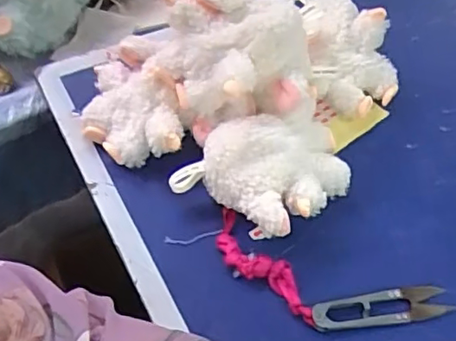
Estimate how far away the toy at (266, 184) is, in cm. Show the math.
Edges: (202, 176), (351, 176)
Physical span ≈ 11.5 cm
Apparent span = 351 - 202 = 149 px
Focal length ≈ 580 px
Distance = focal length × physical span / apparent span = 580 × 11.5 / 149 = 44.8 cm
